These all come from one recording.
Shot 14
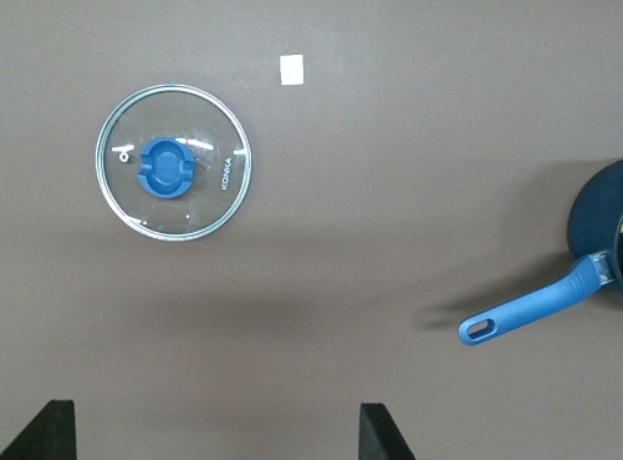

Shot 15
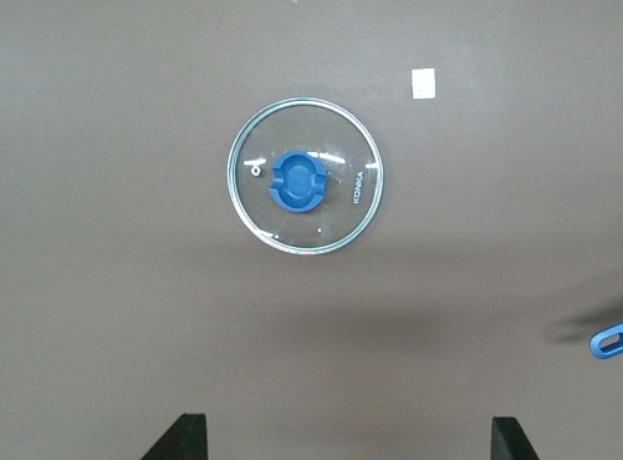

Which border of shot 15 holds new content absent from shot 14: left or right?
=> Left
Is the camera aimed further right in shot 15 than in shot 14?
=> No
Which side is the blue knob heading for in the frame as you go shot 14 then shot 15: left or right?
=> Right
